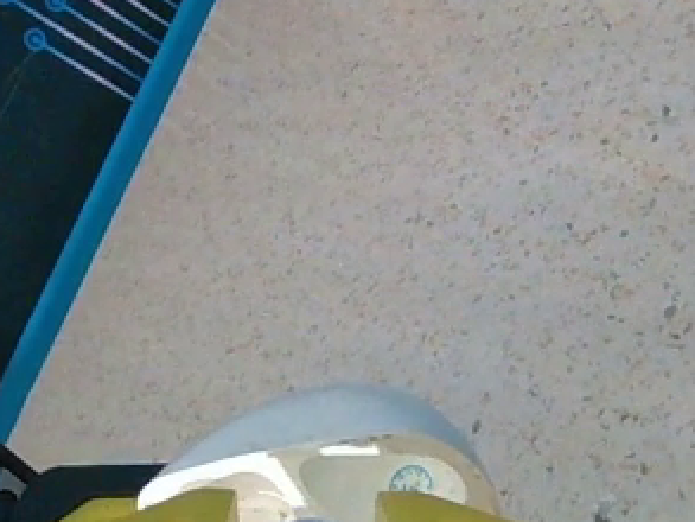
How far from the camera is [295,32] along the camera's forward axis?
1.988 ft

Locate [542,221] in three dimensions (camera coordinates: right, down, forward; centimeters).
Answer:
(7.9, -1.7, 38.5)

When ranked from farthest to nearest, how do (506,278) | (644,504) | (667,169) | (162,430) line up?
(162,430) > (506,278) > (667,169) > (644,504)

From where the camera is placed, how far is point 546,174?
1.293 feet

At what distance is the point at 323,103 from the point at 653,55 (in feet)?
0.704

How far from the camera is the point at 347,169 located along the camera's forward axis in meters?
0.499

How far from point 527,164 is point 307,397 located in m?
0.305

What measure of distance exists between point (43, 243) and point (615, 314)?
52.7 centimetres

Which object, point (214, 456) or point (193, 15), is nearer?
point (214, 456)

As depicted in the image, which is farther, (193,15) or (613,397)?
(193,15)

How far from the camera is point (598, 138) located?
0.382 m

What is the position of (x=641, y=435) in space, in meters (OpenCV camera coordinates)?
(0.096, 0.057, 0.316)

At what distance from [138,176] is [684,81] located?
42.8 cm

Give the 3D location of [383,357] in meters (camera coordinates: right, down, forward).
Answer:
(0.015, 0.042, 0.418)

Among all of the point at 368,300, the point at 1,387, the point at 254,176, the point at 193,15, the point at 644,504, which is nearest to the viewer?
the point at 644,504

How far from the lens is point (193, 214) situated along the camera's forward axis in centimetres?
59.6

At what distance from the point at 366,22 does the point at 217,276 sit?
0.575 feet

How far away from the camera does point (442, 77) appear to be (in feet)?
1.551

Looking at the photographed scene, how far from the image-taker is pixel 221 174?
1.948 feet

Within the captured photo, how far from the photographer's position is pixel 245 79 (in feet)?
2.063

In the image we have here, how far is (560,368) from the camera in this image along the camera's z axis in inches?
13.74

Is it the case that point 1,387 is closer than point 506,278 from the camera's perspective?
No

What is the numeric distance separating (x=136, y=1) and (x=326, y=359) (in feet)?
1.503
